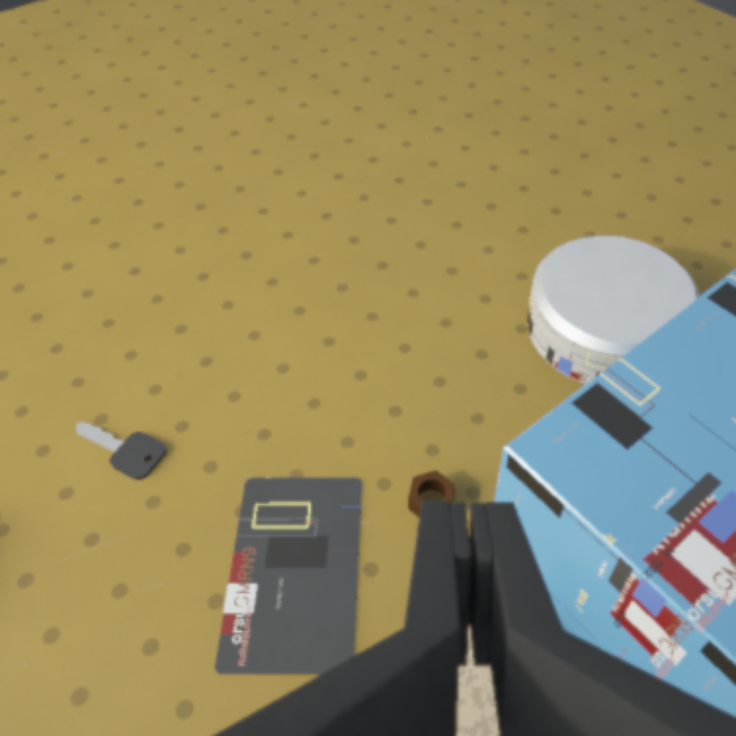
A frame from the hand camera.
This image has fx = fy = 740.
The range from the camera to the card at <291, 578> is 32 cm.
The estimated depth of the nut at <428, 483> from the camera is 33 cm.
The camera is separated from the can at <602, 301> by 36 cm.
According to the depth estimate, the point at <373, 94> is 55 cm from the camera.
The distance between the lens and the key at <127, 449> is 36 cm.
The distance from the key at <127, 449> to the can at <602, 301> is 24 cm.
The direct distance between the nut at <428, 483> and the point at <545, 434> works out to 10 cm.
